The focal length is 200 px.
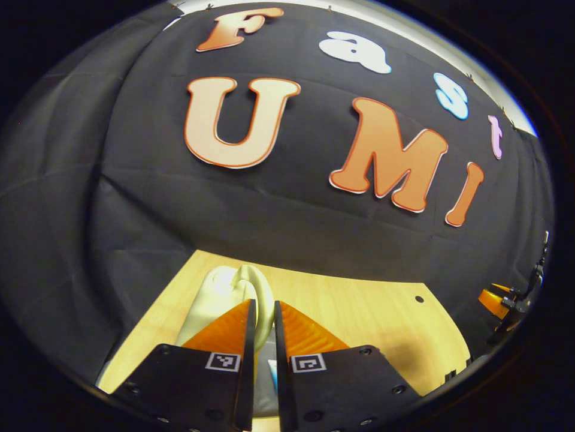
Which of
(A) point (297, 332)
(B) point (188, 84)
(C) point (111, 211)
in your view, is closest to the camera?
(A) point (297, 332)

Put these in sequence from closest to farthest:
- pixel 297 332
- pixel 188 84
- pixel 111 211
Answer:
pixel 297 332 < pixel 188 84 < pixel 111 211

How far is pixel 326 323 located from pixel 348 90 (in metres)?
0.804

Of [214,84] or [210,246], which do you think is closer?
[214,84]

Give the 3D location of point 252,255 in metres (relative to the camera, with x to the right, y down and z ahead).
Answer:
(-0.133, 0.171, 0.711)

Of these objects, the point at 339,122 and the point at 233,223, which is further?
the point at 233,223

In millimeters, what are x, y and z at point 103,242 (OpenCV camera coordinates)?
(-737, 117, 498)

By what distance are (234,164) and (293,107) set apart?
0.837ft

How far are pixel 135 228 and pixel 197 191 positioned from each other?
335 millimetres

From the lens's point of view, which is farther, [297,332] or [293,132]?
[293,132]

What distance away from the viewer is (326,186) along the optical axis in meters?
0.566

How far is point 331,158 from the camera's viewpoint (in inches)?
20.60

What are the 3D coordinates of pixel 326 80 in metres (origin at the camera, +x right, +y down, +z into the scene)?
(0.127, -0.440, 0.411)

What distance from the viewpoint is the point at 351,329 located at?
507mm

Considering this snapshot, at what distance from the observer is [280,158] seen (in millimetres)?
528

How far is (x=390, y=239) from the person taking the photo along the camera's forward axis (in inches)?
25.56

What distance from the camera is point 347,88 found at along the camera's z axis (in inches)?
16.42

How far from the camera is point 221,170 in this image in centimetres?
53.9

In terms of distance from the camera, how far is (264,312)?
0.123 metres

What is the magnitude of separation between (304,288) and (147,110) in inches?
36.37

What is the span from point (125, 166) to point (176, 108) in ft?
0.969

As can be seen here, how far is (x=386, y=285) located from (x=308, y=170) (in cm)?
70.2

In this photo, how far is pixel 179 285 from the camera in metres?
0.519
